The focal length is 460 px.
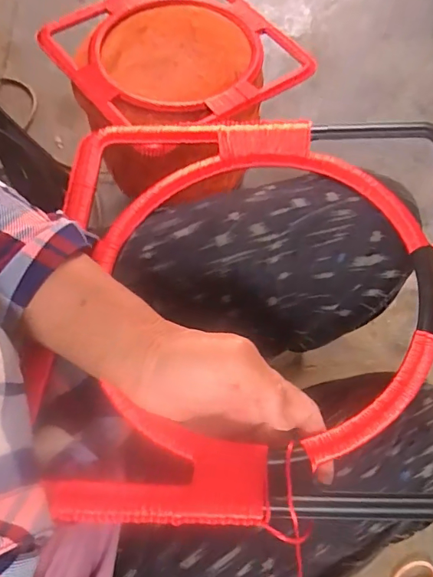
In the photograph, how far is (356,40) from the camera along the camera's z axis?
1121mm

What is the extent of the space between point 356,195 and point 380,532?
0.277m

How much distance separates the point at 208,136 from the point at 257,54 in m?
0.415

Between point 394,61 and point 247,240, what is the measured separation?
0.965m

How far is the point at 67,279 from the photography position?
0.312 meters

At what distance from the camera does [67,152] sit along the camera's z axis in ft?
3.519

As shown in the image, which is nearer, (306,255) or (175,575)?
(175,575)

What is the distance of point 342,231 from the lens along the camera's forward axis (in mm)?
370

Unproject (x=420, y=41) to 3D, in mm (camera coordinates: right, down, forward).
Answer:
(478, -566, 1065)

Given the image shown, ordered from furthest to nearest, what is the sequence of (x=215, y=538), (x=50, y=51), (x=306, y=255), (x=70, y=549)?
1. (x=50, y=51)
2. (x=306, y=255)
3. (x=215, y=538)
4. (x=70, y=549)

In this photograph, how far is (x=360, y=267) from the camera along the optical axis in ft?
1.232

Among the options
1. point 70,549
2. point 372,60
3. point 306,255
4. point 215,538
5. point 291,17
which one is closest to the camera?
point 70,549

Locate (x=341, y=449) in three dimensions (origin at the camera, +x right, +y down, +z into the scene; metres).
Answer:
(0.084, 0.108, 0.290)

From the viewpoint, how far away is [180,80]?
768 millimetres

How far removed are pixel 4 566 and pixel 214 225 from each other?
0.850 feet

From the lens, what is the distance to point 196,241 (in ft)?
1.232

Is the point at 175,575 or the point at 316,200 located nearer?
the point at 175,575

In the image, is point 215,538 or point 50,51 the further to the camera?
point 50,51

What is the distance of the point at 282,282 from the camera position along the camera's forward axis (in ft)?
1.238

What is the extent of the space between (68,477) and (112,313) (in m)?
0.109

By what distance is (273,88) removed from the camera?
70.9 cm

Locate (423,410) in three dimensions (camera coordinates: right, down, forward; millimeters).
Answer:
(180, 106, 372)

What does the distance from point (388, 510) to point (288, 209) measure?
0.236 metres
